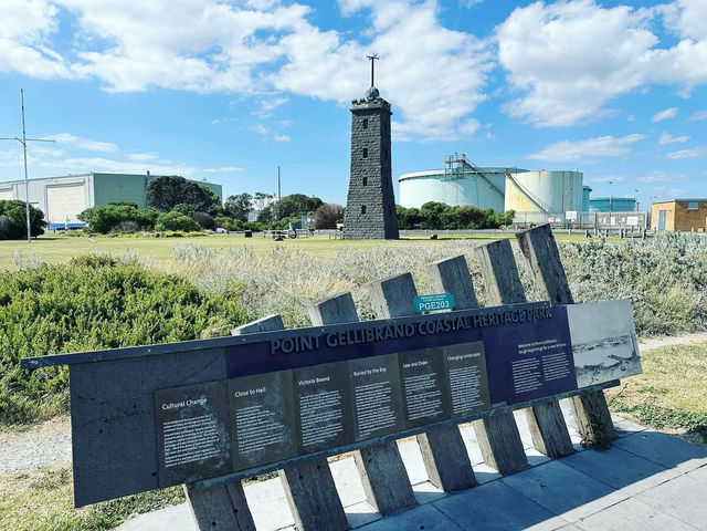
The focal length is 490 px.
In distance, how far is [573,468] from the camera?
137 inches

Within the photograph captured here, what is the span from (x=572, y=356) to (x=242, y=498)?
254 cm

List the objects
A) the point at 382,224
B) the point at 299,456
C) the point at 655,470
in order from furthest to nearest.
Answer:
the point at 382,224 → the point at 655,470 → the point at 299,456

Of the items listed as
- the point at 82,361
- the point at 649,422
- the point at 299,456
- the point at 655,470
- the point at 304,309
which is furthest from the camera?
the point at 304,309

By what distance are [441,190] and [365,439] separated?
76.7m

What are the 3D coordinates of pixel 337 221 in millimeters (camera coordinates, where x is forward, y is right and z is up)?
(71812, -2358, 6424)

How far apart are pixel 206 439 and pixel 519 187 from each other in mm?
71386

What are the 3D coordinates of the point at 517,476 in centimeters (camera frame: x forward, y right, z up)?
(336, 113, -145)

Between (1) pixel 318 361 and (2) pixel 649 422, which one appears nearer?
(1) pixel 318 361

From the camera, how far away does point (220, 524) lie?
7.81ft

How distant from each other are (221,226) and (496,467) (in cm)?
8021

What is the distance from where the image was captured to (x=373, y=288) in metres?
3.05

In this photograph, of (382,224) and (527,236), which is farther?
(382,224)

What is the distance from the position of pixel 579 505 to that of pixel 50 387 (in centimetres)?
488

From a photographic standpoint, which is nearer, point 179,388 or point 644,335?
point 179,388

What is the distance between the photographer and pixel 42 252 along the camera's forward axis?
22.9 m

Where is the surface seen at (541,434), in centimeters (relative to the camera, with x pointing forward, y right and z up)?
(363, 140, -125)

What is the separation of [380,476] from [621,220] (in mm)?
68471

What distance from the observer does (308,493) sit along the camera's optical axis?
8.71 feet

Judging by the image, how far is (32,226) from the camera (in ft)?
179

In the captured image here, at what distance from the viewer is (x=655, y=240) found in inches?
544

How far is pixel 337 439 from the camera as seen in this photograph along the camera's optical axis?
2648mm

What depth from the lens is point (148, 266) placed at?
1073 centimetres
